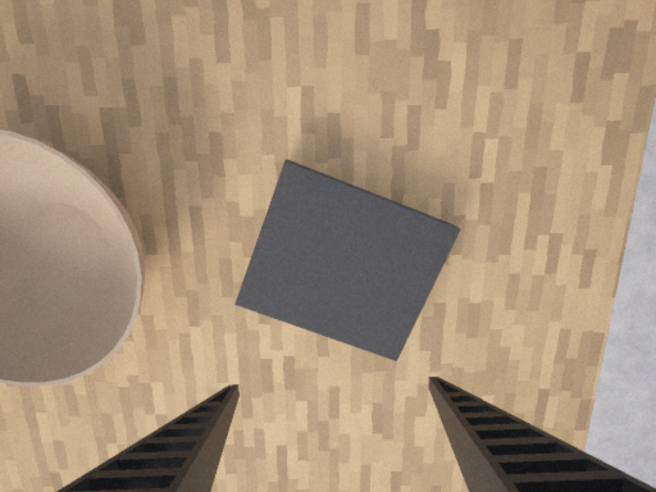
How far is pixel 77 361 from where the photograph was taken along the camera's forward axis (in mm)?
281

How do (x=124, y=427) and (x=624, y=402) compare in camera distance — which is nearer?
(x=124, y=427)

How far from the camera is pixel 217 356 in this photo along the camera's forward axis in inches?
13.06

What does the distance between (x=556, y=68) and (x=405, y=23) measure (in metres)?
0.119

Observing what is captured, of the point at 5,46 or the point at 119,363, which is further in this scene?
the point at 119,363

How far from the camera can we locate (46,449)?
0.356m

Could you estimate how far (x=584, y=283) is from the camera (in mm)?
315

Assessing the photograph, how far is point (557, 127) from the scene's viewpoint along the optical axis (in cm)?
28.3

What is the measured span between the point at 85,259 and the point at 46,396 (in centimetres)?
14.8

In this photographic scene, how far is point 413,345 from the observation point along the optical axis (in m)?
0.329

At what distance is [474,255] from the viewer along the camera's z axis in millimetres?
309

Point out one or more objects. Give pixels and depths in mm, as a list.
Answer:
- bowl [62,267]: 306 mm
- box [344,262]: 287 mm

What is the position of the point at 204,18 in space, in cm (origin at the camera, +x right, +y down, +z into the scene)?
(-9.0, -16.6, 26.5)

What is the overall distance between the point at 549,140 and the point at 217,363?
338 millimetres

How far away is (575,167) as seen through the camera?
0.954 ft

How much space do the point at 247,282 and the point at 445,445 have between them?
0.252 meters

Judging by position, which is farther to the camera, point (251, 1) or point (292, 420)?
point (292, 420)

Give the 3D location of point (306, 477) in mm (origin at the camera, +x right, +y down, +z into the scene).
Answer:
(-21, 232, 365)
